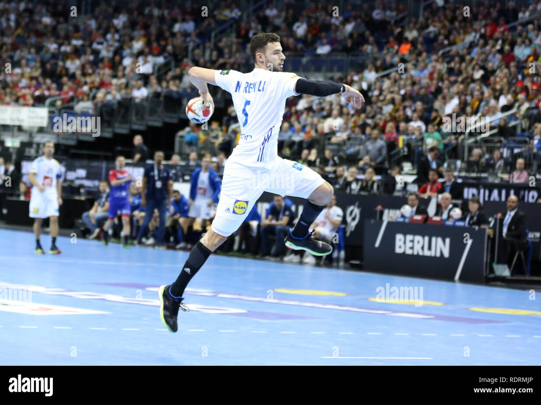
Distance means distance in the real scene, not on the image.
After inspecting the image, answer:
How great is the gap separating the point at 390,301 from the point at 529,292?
3041 mm

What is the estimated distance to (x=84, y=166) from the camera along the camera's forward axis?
23.2 meters

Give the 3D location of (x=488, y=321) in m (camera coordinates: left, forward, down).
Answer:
(-2.62, 9.66, 1.44)

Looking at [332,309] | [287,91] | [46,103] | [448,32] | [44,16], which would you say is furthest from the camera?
[44,16]

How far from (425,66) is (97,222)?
988 centimetres

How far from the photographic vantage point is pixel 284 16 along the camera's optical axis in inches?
1189

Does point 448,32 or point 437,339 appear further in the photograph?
point 448,32

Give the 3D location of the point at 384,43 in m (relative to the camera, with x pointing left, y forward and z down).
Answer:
(-3.73, 26.25, -5.20)

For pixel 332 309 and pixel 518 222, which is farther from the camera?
pixel 518 222

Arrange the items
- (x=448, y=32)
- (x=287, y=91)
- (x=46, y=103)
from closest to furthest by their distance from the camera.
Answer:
(x=287, y=91)
(x=448, y=32)
(x=46, y=103)

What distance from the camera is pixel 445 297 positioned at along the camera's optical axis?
1228cm

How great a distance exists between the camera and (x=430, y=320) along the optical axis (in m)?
9.61

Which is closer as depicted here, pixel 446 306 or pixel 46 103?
pixel 446 306

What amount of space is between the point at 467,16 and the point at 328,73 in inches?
183

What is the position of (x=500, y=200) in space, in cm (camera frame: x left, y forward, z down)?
(-461, 1606, -3)

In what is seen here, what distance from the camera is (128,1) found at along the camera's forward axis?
1414 inches

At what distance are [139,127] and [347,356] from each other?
2199 cm

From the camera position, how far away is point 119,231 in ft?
70.3

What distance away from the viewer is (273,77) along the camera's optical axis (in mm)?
7031

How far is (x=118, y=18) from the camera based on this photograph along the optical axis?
112 ft

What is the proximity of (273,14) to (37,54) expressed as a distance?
10262mm

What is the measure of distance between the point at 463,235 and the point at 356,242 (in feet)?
9.66

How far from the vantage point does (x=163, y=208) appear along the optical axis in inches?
738
